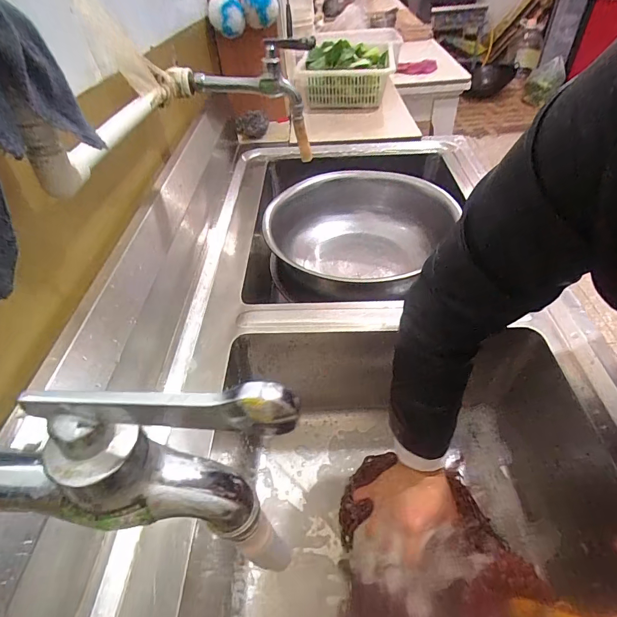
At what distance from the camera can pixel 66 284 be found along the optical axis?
37.0 cm

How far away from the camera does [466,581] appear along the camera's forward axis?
40.4cm

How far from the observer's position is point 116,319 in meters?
0.384

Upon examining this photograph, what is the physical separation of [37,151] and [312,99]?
92.7cm

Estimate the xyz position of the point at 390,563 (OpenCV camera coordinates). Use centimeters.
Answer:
(9.5, 29.6, 43.4)

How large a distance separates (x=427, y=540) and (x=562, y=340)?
0.970ft

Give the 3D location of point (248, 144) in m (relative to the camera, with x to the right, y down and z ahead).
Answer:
(-0.150, -0.409, 0.938)

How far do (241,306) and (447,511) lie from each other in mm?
375

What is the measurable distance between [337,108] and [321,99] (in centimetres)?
5.1

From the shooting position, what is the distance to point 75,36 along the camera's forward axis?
0.425m

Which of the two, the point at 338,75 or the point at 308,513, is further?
the point at 338,75

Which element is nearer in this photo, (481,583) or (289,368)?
(481,583)

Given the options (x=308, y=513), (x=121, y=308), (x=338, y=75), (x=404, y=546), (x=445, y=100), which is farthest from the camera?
(x=445, y=100)

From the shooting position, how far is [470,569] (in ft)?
1.348

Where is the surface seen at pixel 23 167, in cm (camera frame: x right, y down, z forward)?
(-23.3, -11.6, 30.7)

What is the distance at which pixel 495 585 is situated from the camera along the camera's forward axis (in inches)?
15.61

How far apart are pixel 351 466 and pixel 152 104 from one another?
23.13 inches

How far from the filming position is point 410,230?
0.815m

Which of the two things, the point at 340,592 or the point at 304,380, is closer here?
the point at 340,592

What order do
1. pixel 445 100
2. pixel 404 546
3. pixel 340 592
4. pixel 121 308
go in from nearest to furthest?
pixel 121 308, pixel 404 546, pixel 340 592, pixel 445 100

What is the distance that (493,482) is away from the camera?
0.570 m

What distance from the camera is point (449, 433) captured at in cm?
44.1

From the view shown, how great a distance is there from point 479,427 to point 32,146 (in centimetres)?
67.4
